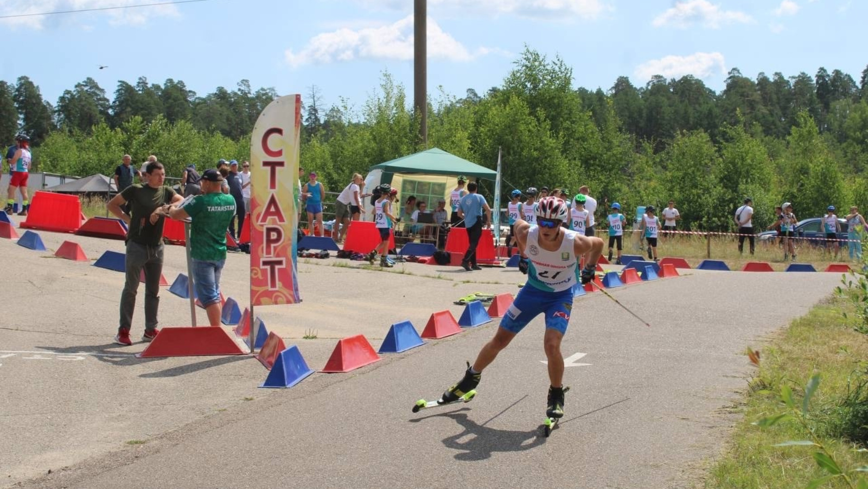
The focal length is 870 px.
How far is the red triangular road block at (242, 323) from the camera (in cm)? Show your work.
Opposite edges: (245, 307), (244, 337)
Physical span ≈ 39.4 cm
Apparent span = sqrt((245 - 244)^2 + (337 - 307)^2) = 30 px
Distance = focal length * physical span / apparent span = 870 * 39.4 / 30 = 1142.6 cm
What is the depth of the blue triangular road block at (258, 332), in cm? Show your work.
Opposite edges: (258, 317), (258, 348)
Physical span ≈ 37.3 cm
Apparent span = 348 - 317 = 31 px
Distance = focal length * physical span / apparent span = 870 * 37.3 / 31 = 1046.8 cm
